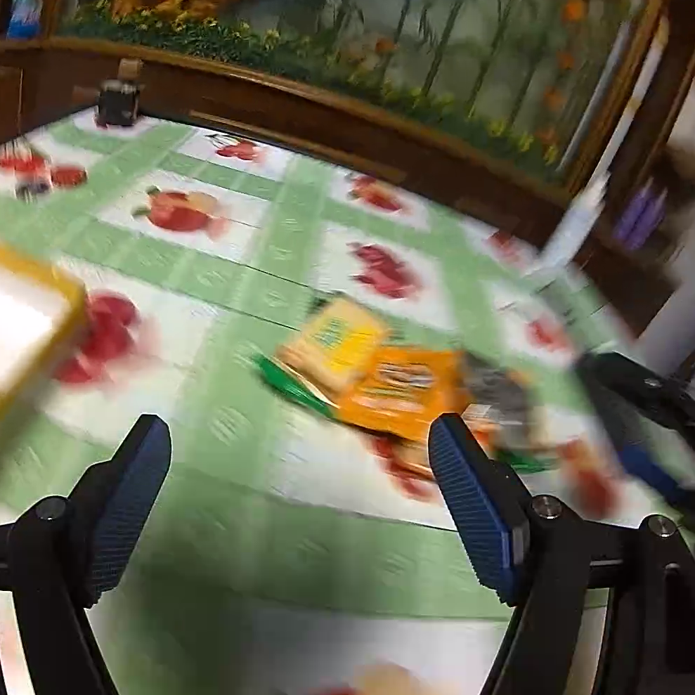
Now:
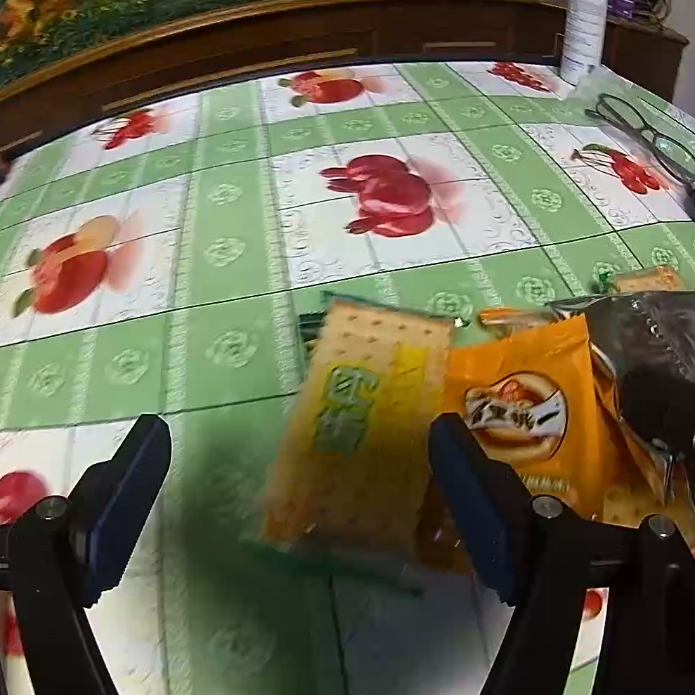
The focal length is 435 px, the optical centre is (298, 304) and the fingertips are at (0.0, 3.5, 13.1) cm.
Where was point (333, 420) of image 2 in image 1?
[324, 333]
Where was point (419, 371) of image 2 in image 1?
[369, 336]
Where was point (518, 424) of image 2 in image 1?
[406, 378]
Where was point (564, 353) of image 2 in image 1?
[445, 361]
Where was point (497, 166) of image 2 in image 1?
[452, 289]
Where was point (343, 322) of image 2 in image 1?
[342, 303]
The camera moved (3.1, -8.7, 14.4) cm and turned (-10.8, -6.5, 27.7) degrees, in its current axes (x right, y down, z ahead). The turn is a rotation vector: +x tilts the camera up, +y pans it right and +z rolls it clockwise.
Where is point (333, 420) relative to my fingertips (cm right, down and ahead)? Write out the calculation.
Same point in image 1: (324, 333)
Lens distortion: small
Corrected for the turn = (324, 333) rotated by (10.8, 6.5, -27.7) degrees = (364, 226)
Parallax in y = 226 - 420 = -194 px
Pixels from centre = 226 - 304 = -78 px
Depth = (focal length * move down - pixels from centre * move ahead) / parallax = (435 * (-8.7) - (-78) * 14.4) / (-194) = (-3784.5 - (-1123.2)) / (-194) = -2661.3 / (-194) = 13.7 cm
Right of the camera = (x - centre x) * depth / focal length = (333 - 298) * 13.7 / 435 = 1.1 cm
Down from the camera = (y - centre y) * depth / focal length = (420 - 304) * 13.7 / 435 = 3.7 cm
From the fingertips = (right, down, depth) - fingertips = (1.1, 3.7, 13.7) - (0.0, 3.5, 13.1) = (1.1, 0.2, 0.6) cm
Between the fingers? maybe
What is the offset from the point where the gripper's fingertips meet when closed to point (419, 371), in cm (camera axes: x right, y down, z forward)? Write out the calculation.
Same point in image 1: (369, 336)
Lens distortion: small
Corrected for the turn = (369, 336) rotated by (10.8, 6.5, -27.7) degrees = (407, 206)
Parallax in y = 206 - 371 = -165 px
Pixels from centre = 206 - 304 = -98 px
Depth = (focal length * move down - pixels from centre * move ahead) / parallax = (435 * (-8.7) - (-98) * 14.4) / (-165) = (-3784.5 - (-1411.2)) / (-165) = -2373.3 / (-165) = 14.4 cm
Right of the camera: about 4.2 cm
Down from the camera: about 2.3 cm
From the fingertips = (right, down, depth) - fingertips = (4.2, 2.3, 14.4) - (0.0, 3.5, 13.1) = (4.2, -1.2, 1.3) cm
Between the fingers? no
